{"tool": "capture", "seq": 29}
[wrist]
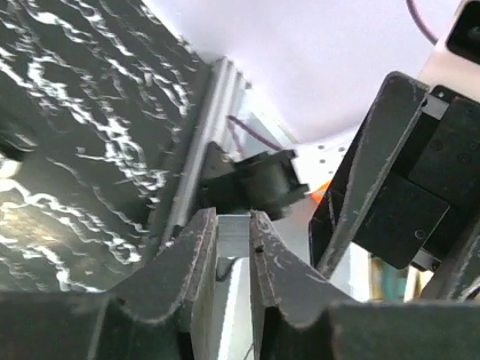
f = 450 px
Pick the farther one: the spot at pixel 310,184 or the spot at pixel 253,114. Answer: The spot at pixel 253,114
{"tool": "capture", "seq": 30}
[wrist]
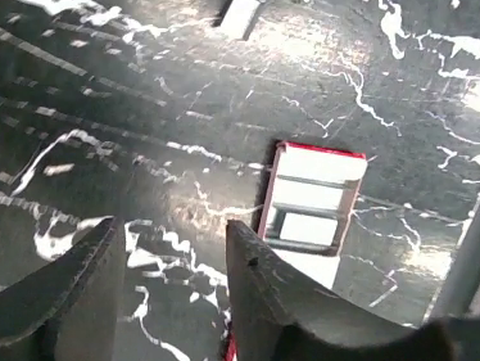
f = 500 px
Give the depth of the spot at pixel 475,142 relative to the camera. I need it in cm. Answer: About 25.1 centimeters
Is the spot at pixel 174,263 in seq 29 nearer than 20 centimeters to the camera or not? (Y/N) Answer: Y
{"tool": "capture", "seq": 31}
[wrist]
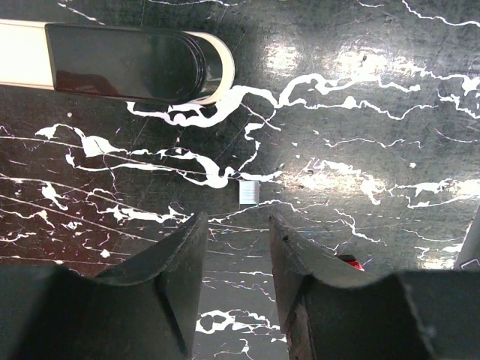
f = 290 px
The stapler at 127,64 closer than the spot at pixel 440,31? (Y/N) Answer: Y
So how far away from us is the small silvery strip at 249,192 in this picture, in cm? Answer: About 19.2 centimeters
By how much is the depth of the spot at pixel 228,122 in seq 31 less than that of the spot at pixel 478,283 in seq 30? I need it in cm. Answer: 11.8 centimeters
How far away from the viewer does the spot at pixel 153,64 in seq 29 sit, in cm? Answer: About 65.6 centimeters
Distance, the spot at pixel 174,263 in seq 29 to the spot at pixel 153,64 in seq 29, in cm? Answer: About 60.3 centimeters
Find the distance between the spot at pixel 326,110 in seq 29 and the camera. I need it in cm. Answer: About 92.9 centimeters
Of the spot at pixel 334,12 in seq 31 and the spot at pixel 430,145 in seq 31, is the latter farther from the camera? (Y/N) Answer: Y
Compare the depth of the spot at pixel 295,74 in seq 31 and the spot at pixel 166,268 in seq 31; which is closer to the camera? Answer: The spot at pixel 166,268 in seq 31
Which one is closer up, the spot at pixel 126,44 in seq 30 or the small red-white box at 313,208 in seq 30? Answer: The spot at pixel 126,44 in seq 30
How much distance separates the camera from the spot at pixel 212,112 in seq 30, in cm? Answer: About 21.2 centimeters
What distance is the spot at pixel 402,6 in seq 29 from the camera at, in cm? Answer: About 71.5 centimeters
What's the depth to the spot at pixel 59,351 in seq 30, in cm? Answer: About 7.0 centimeters
